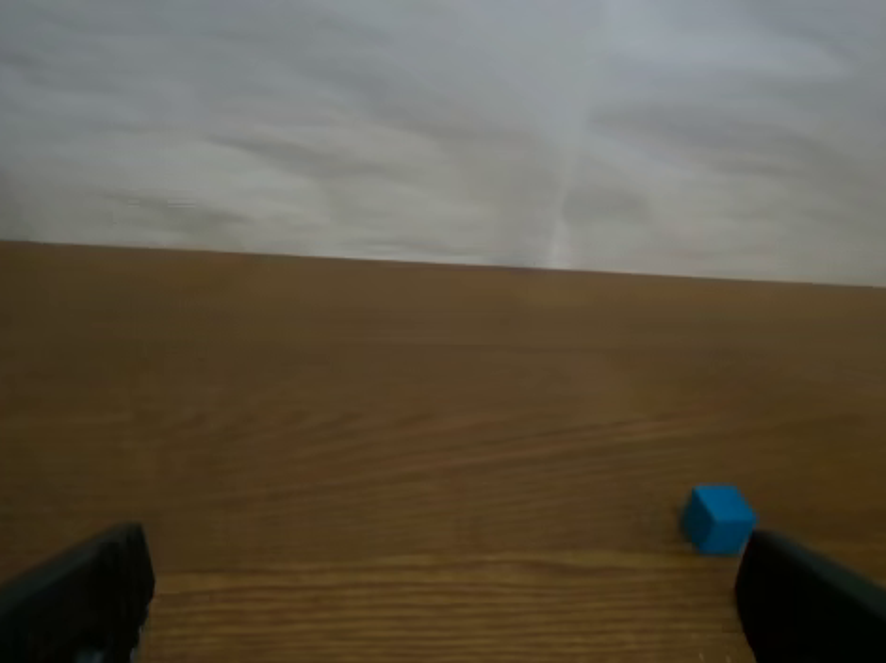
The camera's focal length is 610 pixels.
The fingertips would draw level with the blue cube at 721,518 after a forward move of 7.6 inches.
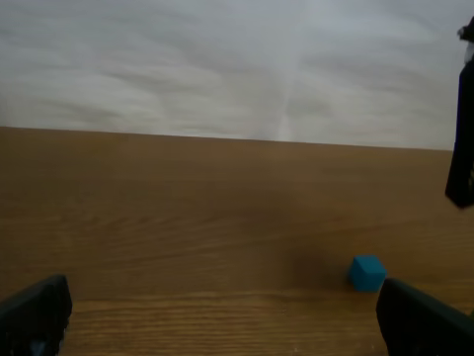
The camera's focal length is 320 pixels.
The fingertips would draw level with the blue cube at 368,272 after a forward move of 7.6 inches.
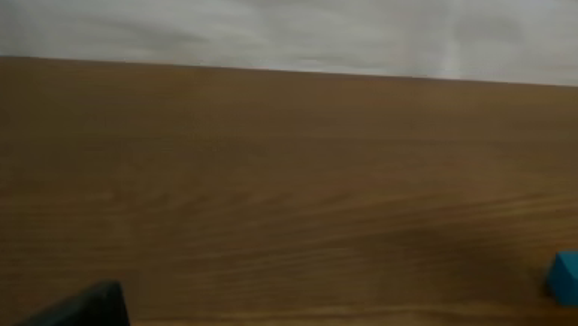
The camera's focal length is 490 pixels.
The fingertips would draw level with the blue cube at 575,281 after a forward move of 7.5 inches.
